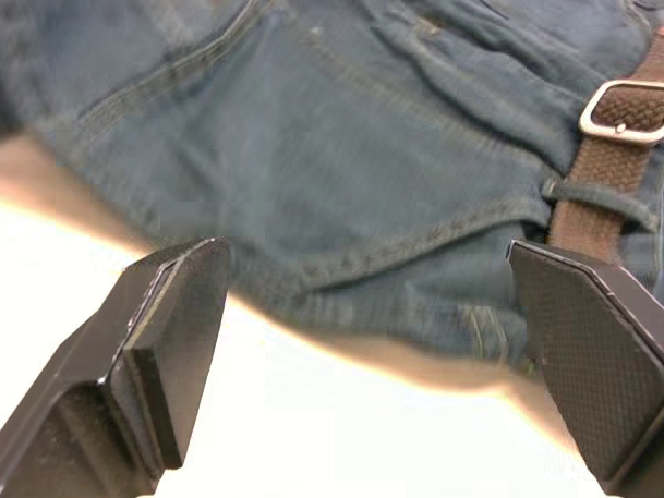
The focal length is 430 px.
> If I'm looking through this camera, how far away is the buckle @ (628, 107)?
214mm.
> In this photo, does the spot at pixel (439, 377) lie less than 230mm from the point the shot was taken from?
Yes.
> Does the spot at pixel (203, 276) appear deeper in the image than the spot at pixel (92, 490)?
Yes.
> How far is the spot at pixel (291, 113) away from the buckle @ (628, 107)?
171mm.
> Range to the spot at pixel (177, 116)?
207mm.
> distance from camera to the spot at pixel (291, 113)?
226mm.
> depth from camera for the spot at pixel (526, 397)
174mm.
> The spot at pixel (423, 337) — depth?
171mm.
